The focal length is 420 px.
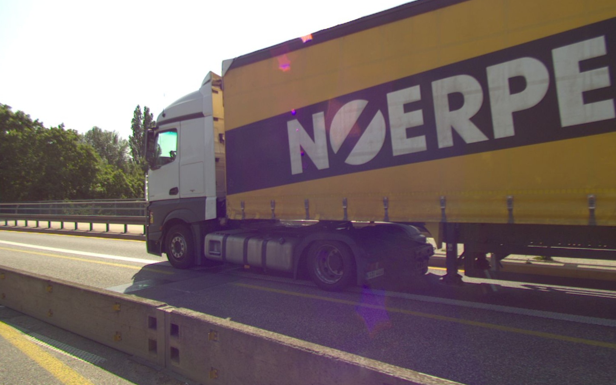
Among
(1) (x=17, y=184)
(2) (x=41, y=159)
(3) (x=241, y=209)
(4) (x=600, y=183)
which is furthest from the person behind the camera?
(1) (x=17, y=184)

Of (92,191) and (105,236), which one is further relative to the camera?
(92,191)

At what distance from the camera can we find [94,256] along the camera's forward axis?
10.4 m

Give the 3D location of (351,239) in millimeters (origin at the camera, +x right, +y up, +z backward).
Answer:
(654, -684, -6328)

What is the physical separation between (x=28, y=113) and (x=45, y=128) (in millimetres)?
4004

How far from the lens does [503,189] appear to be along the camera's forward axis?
16.2 ft

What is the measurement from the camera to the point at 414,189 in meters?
5.56

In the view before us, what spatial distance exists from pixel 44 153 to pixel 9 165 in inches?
103

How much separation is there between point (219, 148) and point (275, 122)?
115 centimetres

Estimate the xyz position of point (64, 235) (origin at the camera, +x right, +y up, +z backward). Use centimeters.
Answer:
(-980, -168, -1701)

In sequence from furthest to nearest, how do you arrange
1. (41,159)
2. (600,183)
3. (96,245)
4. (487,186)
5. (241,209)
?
(41,159) > (96,245) > (241,209) > (487,186) > (600,183)

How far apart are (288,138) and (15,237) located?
553 inches

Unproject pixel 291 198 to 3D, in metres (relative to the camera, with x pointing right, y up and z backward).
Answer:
(-0.32, -0.12, -8.30)

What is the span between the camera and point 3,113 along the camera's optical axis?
3625 cm

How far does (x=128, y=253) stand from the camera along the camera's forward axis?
10.9 meters

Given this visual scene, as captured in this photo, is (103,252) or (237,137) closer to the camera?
(237,137)

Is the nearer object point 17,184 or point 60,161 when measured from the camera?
point 60,161

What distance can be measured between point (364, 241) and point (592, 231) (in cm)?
284

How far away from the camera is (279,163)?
269 inches

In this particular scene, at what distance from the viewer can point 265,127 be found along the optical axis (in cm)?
725

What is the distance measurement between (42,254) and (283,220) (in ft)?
24.1

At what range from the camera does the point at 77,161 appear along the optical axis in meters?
35.7

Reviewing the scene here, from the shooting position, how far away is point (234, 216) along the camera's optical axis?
25.0 ft
